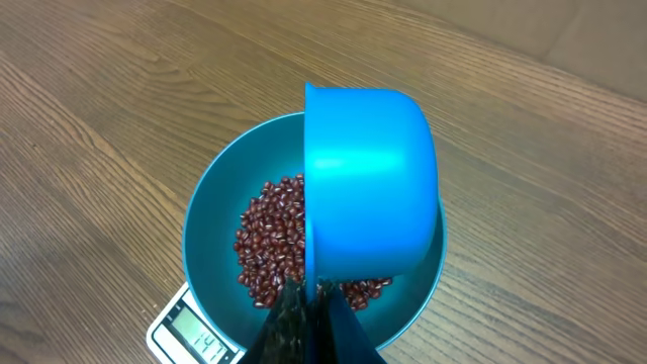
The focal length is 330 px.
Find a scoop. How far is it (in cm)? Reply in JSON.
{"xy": [369, 155], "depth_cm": 10.8}
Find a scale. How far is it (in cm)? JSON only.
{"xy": [185, 342], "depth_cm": 26.3}
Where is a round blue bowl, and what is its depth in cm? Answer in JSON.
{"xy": [261, 157], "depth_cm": 26.1}
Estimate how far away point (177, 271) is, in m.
0.30
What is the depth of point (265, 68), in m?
0.41
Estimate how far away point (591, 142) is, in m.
0.33
